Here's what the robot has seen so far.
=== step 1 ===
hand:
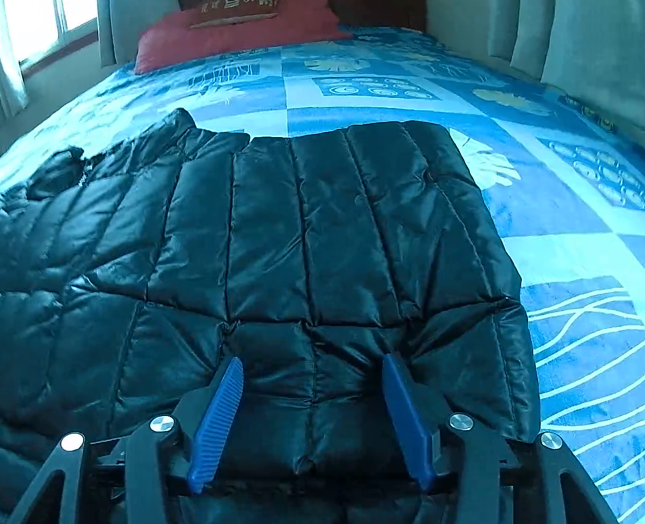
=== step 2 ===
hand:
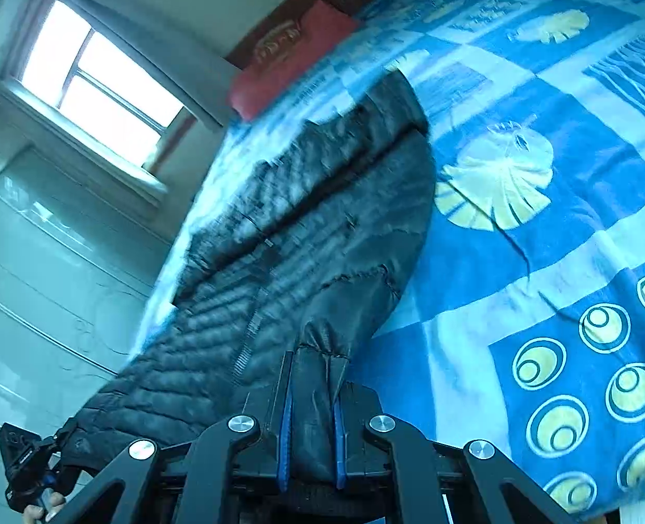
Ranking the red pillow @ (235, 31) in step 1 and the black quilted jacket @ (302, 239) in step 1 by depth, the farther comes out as the red pillow.
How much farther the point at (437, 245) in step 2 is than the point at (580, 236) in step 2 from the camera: 91 millimeters.
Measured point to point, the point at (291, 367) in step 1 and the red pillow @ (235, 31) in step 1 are 1229 millimeters apart.
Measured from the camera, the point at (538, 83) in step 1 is 485 millimeters away.
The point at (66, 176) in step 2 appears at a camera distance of 2144 millimeters.
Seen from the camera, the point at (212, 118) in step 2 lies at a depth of 1961 millimeters.
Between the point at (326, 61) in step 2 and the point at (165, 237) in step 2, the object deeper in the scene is the point at (165, 237) in step 2.
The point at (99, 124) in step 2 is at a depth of 2082 millimeters.
